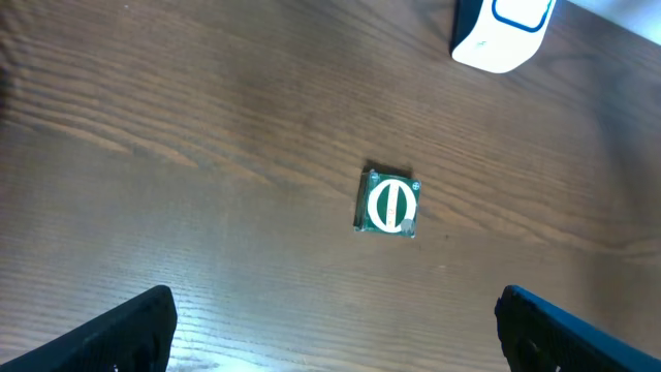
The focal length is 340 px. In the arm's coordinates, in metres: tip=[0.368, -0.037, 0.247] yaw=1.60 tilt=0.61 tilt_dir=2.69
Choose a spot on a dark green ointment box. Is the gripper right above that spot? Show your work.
Dark green ointment box: pixel (388, 194)
Spot straight below the gripper: (253, 238)
Error right in the image ≈ 0.137 m
Error up in the image ≈ 0.047 m
Image right, in the arm's axes = (cos(yaw), sin(yaw)) = (cos(1.60), sin(1.60)) = (-0.029, 1.000)
Image up, in the arm's axes = (-sin(yaw), cos(yaw)) = (-1.000, -0.029)
Move = error right * image right + error up * image up = 0.137 * (-0.029, 1.000) + 0.047 * (-1.000, -0.029) = (-0.051, 0.136) m
New position = tip + move = (0.368, -0.037) + (-0.051, 0.136) = (0.317, 0.099) m
Distance to move = sqrt((-0.051)^2 + 0.136^2) = 0.145 m
Lined up (within 0.02 m)? 0.145 >= 0.02, so no
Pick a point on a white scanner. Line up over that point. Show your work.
White scanner: pixel (499, 25)
Spot straight below the gripper: (253, 238)
Error right in the image ≈ 0.248 m
Error up in the image ≈ 0.232 m
Image right, in the arm's axes = (cos(yaw), sin(yaw)) = (cos(1.60), sin(1.60)) = (-0.029, 1.000)
Image up, in the arm's axes = (-sin(yaw), cos(yaw)) = (-1.000, -0.029)
Move = error right * image right + error up * image up = 0.248 * (-0.029, 1.000) + 0.232 * (-1.000, -0.029) = (-0.239, 0.241) m
New position = tip + move = (0.368, -0.037) + (-0.239, 0.241) = (0.129, 0.204) m
Distance to move = sqrt((-0.239)^2 + 0.241^2) = 0.339 m
Lined up before the move (within 0.02 m)? 0.339 >= 0.02, so no
